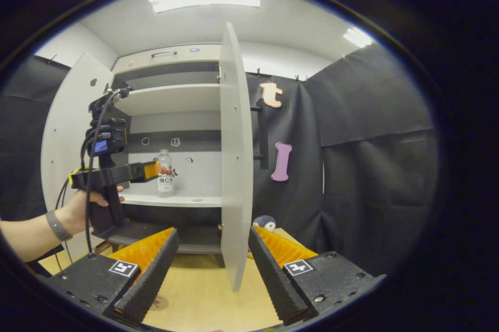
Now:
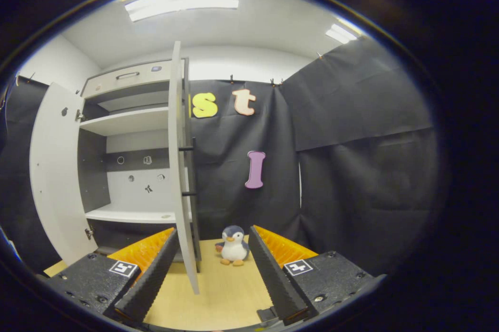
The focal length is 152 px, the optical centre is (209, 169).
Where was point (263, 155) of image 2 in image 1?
[290, 148]
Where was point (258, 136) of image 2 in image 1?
[285, 129]
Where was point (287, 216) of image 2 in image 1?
[310, 211]
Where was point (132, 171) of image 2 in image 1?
[157, 153]
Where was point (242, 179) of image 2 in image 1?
[269, 171]
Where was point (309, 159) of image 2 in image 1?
[334, 155]
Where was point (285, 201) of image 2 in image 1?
[308, 196]
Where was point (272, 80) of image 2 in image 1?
[297, 77]
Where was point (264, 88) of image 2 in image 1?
[290, 84]
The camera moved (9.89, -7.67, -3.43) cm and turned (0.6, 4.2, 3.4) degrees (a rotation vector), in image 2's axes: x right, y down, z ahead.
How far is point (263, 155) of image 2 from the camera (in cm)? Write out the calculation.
Match in image 1: (290, 148)
Lens distortion: too large to triangulate
Estimated depth ≈ 102.0 cm
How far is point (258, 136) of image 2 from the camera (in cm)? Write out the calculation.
Match in image 1: (285, 129)
Lens distortion: too large to triangulate
Estimated depth ≈ 101.6 cm
